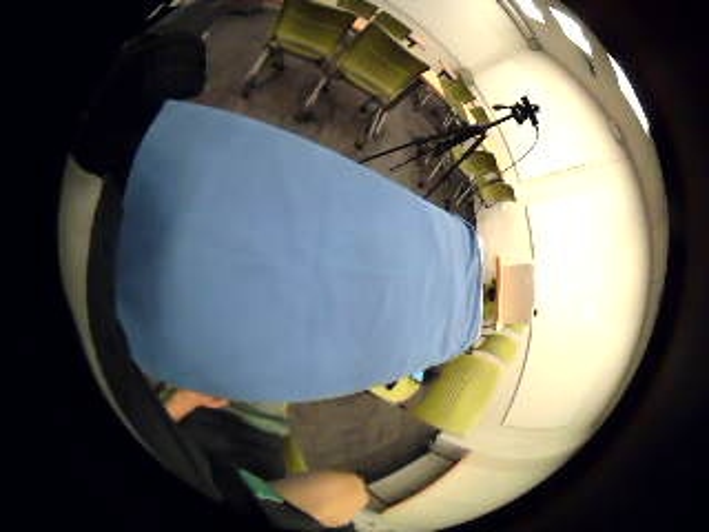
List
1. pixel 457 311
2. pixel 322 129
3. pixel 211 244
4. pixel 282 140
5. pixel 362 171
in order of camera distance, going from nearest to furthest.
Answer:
pixel 211 244
pixel 282 140
pixel 362 171
pixel 457 311
pixel 322 129

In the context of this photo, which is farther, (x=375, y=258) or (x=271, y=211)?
(x=375, y=258)

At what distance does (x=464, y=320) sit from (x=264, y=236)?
0.640 meters

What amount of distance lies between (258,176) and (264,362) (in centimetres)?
27.9

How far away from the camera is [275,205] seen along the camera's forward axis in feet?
0.756

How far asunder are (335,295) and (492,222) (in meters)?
3.017

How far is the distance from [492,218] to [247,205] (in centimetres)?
313.9

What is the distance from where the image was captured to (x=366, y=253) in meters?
0.313

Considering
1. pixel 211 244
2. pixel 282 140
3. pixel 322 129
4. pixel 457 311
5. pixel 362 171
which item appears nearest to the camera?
pixel 211 244

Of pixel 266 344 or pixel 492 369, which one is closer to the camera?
pixel 266 344

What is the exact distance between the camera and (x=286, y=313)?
22.4cm

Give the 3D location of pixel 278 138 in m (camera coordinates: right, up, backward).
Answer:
(-0.145, 0.207, -0.236)

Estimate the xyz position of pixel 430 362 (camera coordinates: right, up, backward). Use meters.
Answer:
(0.198, -0.298, -0.394)

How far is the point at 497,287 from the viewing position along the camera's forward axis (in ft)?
2.957

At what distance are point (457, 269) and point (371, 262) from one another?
1.185 feet

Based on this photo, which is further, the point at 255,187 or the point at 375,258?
the point at 375,258

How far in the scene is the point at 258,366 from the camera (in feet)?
0.617

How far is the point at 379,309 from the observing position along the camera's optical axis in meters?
0.316

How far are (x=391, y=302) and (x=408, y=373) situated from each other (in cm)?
20.3

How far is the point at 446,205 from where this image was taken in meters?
2.025

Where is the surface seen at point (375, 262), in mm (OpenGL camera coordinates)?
(30, -13, -322)

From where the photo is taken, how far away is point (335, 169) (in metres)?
0.295

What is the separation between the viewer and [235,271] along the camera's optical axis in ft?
0.630
